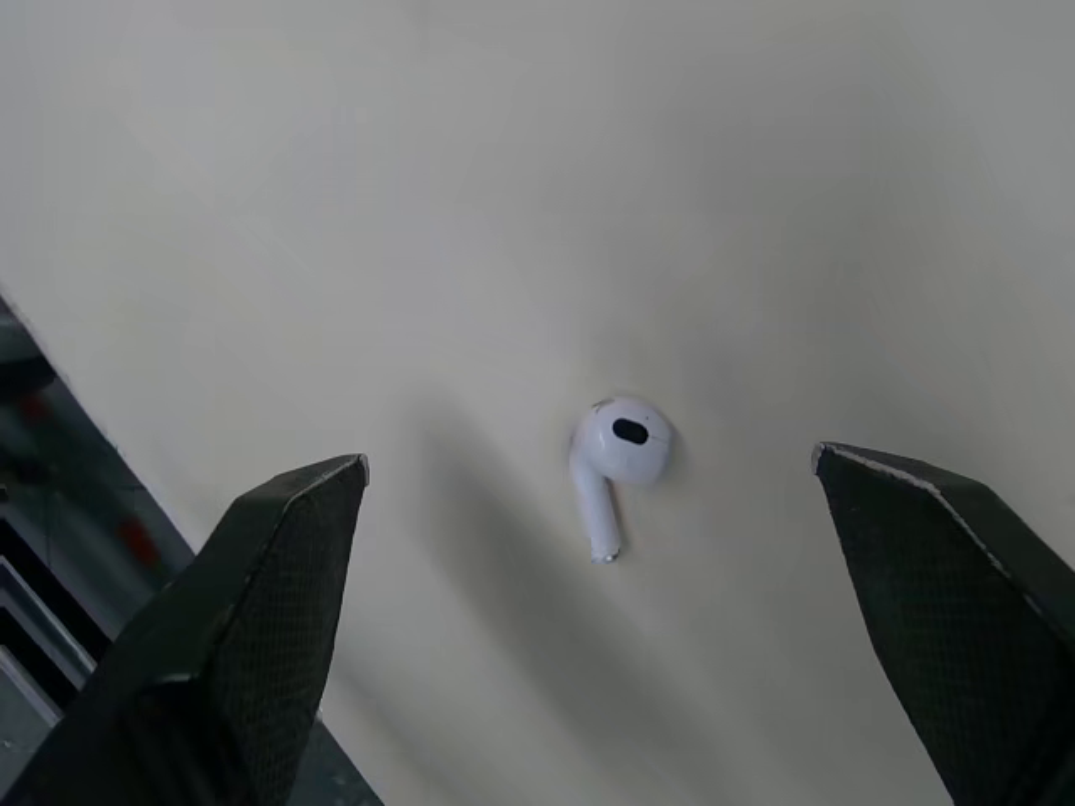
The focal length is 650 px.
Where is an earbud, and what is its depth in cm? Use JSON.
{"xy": [613, 455], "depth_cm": 12.2}
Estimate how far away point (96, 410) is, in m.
0.140
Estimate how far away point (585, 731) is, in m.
0.138
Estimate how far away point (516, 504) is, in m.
0.128
